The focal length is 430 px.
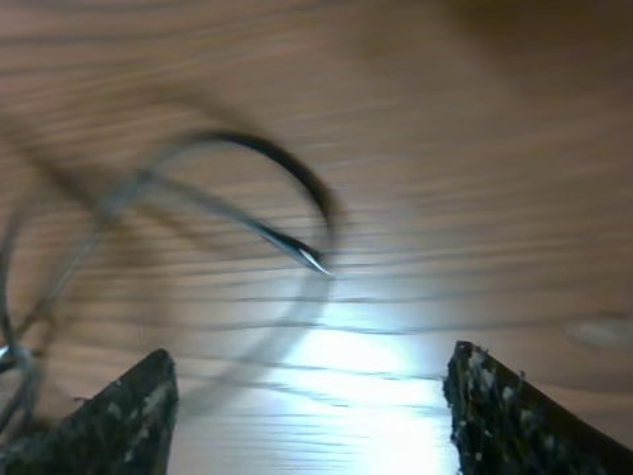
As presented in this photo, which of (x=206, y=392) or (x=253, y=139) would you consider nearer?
(x=253, y=139)

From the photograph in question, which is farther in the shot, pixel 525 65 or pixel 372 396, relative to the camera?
pixel 372 396

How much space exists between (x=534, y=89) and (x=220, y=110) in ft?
0.439

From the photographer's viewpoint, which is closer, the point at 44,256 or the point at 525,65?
the point at 525,65

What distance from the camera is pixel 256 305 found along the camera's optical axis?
22.1 centimetres

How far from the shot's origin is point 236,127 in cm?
19.8

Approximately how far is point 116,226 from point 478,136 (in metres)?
0.184

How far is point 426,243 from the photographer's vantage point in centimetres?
19.6

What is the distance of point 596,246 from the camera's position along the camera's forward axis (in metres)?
0.183

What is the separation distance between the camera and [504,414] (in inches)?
2.78

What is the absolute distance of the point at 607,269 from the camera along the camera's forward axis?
0.605 ft

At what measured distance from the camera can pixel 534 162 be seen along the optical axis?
17.9 centimetres

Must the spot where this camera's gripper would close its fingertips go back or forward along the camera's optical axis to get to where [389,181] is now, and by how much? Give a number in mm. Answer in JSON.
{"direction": "forward", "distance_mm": 97}

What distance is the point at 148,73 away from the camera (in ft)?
0.653

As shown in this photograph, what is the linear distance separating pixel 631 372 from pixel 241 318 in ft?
0.601

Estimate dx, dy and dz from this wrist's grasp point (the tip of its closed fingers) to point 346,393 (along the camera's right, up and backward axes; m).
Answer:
(0.019, -0.048, -0.130)

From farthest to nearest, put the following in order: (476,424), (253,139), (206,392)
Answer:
(206,392) → (253,139) → (476,424)

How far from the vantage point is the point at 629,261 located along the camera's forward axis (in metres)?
0.182

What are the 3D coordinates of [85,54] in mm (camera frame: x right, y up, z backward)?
(-113, 89, -203)

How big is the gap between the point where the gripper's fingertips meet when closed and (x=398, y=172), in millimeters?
121

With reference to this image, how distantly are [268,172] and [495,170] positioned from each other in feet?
0.327

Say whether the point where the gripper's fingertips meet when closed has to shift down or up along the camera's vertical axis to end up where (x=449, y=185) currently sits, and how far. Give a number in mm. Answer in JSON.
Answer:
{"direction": "up", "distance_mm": 57}

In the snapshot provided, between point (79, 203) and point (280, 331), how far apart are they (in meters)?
0.128

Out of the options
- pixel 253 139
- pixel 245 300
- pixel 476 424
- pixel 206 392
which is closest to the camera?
pixel 476 424

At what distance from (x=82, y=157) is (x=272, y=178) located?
10.4 centimetres

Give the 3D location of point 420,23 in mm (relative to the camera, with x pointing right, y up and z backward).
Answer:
(42, 86, -173)

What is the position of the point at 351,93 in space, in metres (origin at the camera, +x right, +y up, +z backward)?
(0.015, 0.062, -0.185)
